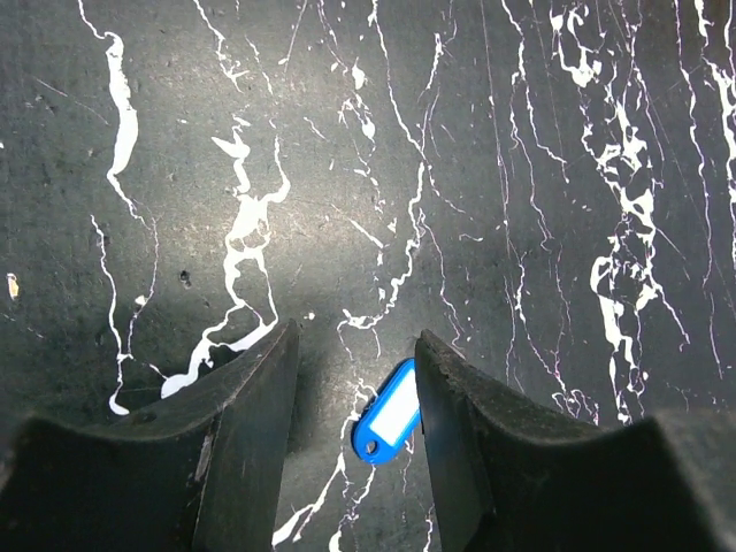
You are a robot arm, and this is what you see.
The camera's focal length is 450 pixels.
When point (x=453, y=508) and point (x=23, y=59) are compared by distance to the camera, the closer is point (x=453, y=508).
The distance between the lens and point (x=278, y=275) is 17.3 cm.
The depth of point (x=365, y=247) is 18.8 cm.
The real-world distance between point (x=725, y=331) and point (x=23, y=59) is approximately 38.2 cm.
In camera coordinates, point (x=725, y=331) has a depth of 28.2 cm.
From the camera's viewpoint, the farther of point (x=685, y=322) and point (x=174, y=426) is point (x=685, y=322).
